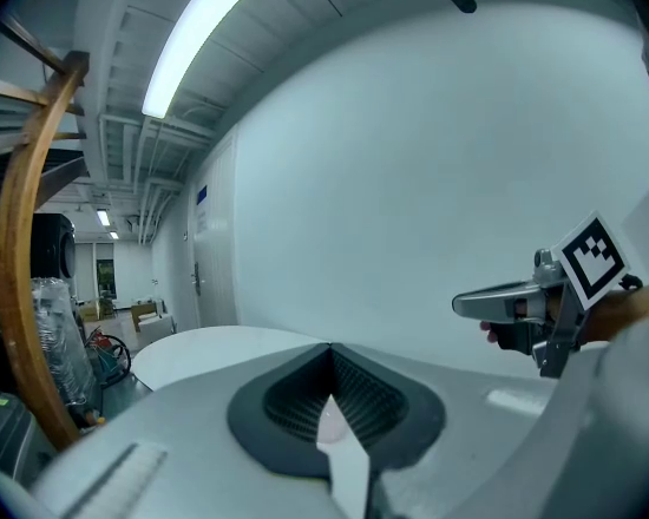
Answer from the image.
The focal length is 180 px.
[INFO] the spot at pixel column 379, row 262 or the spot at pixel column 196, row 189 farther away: spot at pixel column 196, row 189
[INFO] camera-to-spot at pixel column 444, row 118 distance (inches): 15.2
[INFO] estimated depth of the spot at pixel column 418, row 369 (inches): 18.6
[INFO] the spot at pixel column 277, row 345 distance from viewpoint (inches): 25.9
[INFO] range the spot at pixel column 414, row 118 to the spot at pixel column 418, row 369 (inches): 31.5
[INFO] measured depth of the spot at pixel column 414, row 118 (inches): 17.2
